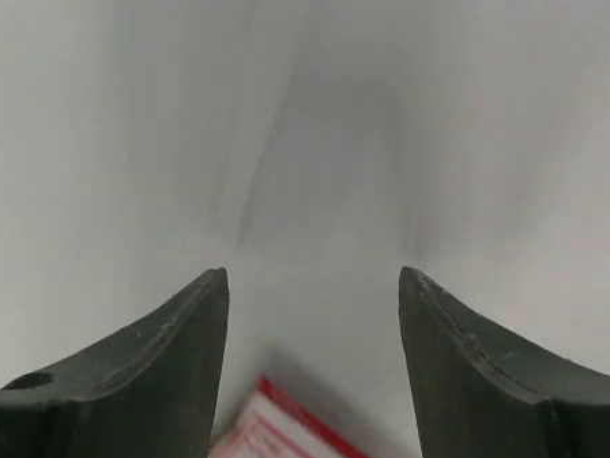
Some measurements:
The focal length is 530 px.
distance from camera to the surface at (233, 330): 16 cm
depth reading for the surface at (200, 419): 11 cm
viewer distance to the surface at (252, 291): 16 cm
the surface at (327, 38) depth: 15 cm
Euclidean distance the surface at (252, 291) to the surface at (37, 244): 7 cm
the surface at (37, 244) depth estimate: 17 cm
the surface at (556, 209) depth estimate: 15 cm
